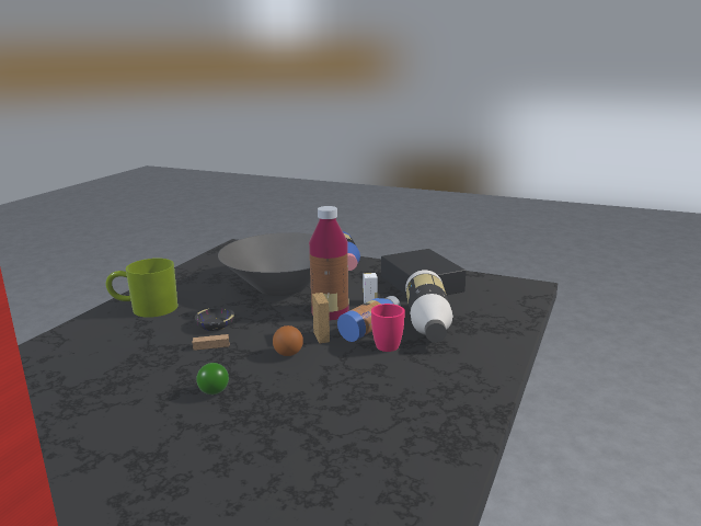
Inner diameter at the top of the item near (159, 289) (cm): 7.1 cm
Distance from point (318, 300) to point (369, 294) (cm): 15.4 cm
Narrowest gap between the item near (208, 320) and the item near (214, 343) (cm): 3.3 cm
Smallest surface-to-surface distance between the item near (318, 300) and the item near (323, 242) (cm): 3.9 cm
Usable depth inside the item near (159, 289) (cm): 7.2 cm
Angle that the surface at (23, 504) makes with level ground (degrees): 90°
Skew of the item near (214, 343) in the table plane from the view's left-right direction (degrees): 11°
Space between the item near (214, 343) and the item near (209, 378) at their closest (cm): 10.1 cm
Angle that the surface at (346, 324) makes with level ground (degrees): 90°
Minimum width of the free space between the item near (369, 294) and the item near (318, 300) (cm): 11.3 cm
